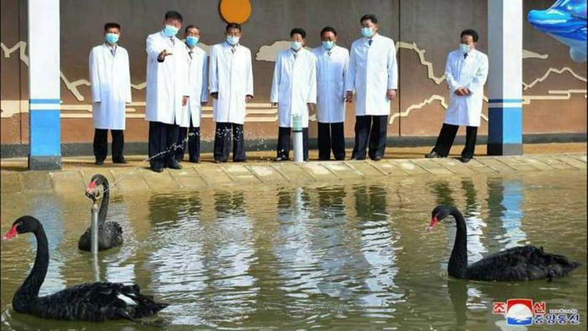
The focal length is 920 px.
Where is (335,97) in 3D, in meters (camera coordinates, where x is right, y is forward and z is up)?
(0.62, 13.74, 1.01)

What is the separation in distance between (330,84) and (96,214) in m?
7.47

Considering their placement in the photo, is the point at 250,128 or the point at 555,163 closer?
the point at 555,163

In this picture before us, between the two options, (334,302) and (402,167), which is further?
(402,167)

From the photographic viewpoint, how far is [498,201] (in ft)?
31.9

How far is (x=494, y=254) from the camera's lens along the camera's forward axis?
630cm

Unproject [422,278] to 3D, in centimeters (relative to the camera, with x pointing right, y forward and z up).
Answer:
(84, 605, -74)

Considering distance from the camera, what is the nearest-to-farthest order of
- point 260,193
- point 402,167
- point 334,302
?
point 334,302, point 260,193, point 402,167

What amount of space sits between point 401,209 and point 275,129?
6.89 meters

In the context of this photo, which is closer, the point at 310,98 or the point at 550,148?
the point at 310,98

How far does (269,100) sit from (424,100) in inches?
119

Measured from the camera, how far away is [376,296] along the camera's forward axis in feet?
18.2

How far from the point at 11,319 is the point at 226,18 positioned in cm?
1083

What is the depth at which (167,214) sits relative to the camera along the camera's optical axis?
9023 millimetres

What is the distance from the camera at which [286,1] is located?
52.0ft

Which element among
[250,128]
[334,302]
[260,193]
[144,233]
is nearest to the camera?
[334,302]

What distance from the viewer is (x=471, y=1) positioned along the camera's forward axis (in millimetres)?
17188

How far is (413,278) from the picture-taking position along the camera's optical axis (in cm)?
605

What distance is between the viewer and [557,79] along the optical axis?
58.5ft

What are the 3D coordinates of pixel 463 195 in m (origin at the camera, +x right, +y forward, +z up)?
(1.91, 10.35, -0.33)

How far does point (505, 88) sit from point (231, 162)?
4353mm

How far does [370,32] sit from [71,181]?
486 centimetres

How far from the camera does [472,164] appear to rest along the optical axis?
42.7ft
